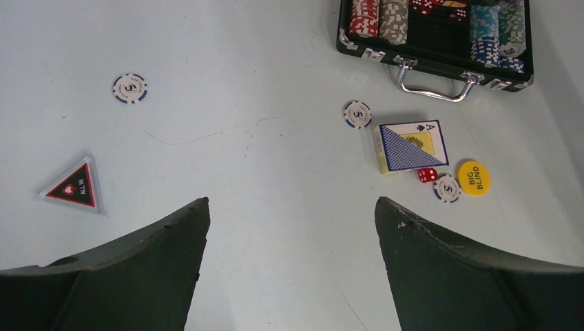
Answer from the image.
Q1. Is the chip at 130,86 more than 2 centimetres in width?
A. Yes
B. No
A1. A. Yes

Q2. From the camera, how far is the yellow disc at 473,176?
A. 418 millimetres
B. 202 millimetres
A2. A. 418 millimetres

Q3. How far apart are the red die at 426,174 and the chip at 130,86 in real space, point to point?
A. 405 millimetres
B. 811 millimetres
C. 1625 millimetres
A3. A. 405 millimetres

